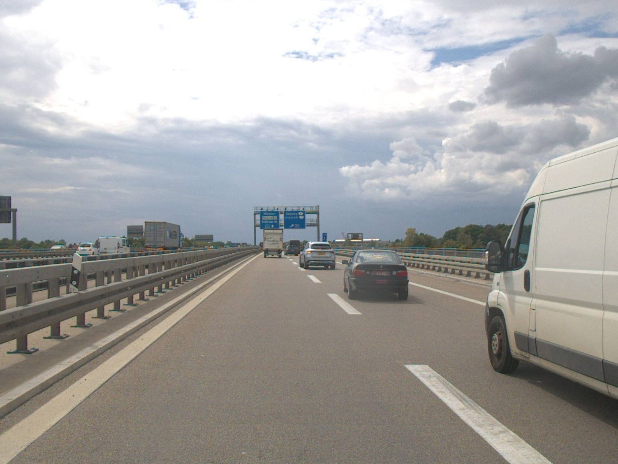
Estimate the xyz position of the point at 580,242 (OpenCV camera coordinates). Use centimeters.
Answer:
(249, 9, 616)

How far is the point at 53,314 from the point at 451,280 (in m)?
22.2

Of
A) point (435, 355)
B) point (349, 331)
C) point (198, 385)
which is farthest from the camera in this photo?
point (349, 331)

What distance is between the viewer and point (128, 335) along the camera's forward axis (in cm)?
1069

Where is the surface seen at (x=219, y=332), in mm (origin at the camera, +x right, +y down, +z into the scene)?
(-1517, 1634, 11247)

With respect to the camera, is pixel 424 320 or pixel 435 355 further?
pixel 424 320

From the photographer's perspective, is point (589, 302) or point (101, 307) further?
point (101, 307)

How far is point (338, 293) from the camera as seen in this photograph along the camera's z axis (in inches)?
797

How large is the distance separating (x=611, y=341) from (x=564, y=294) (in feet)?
2.93

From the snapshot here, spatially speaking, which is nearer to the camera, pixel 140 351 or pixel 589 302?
pixel 589 302

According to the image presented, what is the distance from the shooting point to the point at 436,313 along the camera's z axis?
14.8m

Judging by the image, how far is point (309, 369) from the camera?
8081 millimetres

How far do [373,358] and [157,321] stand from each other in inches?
215

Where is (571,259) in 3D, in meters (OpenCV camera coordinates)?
(2.47, 0.25, 6.35)

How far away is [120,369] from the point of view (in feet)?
25.7

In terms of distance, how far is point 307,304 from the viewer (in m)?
16.5

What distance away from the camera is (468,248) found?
3417 cm

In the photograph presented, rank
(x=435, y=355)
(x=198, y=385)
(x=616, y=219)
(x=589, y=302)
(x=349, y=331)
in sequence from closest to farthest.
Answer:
(x=616, y=219) < (x=589, y=302) < (x=198, y=385) < (x=435, y=355) < (x=349, y=331)

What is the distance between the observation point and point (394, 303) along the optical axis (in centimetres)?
1712

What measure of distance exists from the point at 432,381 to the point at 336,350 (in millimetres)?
2285

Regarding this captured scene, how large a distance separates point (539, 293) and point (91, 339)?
628cm

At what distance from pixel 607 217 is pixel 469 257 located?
2523cm

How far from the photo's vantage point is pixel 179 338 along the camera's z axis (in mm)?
10642
